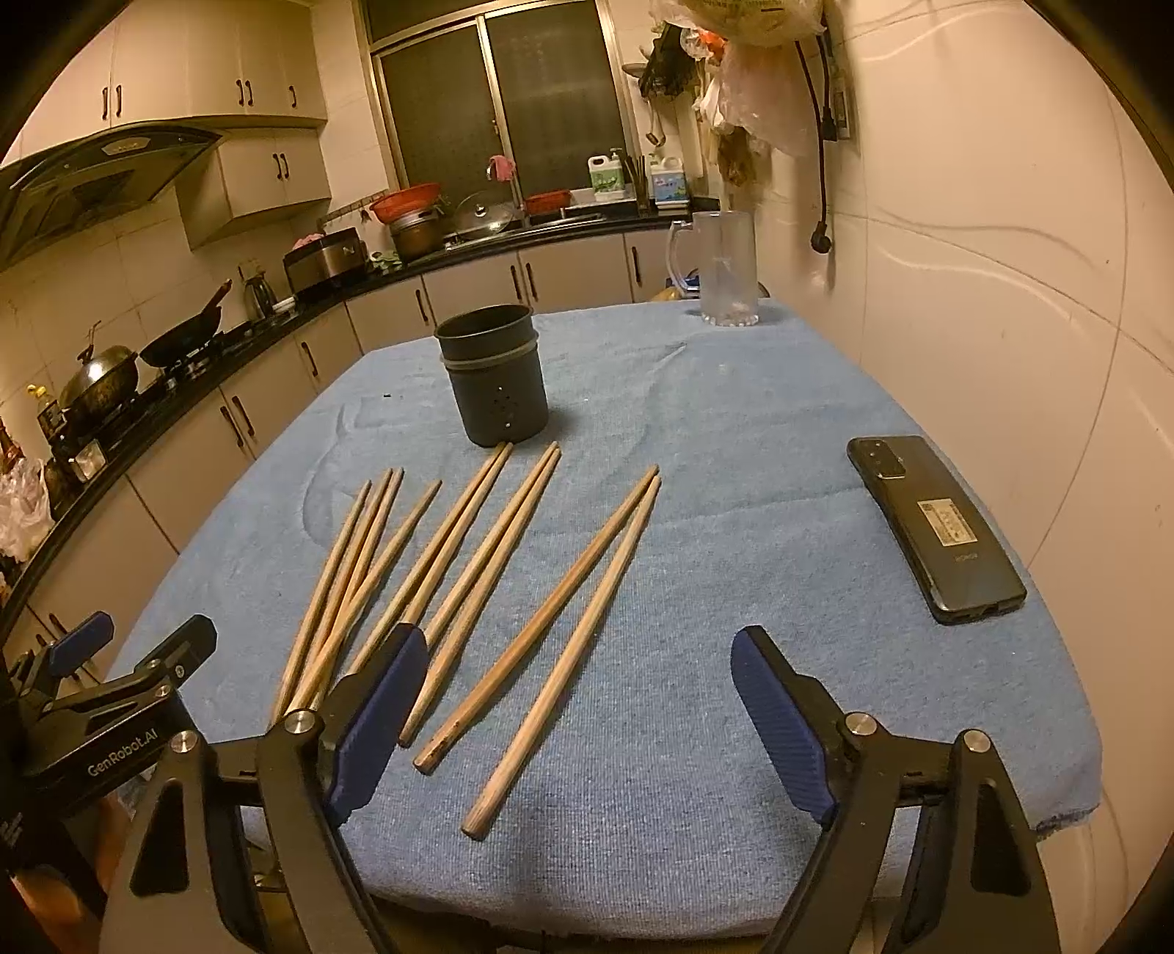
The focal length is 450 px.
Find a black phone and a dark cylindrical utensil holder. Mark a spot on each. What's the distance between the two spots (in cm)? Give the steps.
Black phone: at (960, 564), depth: about 18.2 cm
Dark cylindrical utensil holder: at (486, 346), depth: about 30.7 cm
Gap in the image plane: about 31.5 cm
Depth gap = 30.7 - 18.2 = 12.5 cm
Distance = sqrt(gap in the image plane^2 + depth gap^2) = sqrt(31.5^2 + 12.5^2) = 33.9 cm
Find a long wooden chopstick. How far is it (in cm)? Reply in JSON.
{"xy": [495, 793], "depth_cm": 14.7}
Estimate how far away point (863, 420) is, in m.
0.318
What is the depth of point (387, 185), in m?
1.563
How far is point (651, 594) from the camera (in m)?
0.225
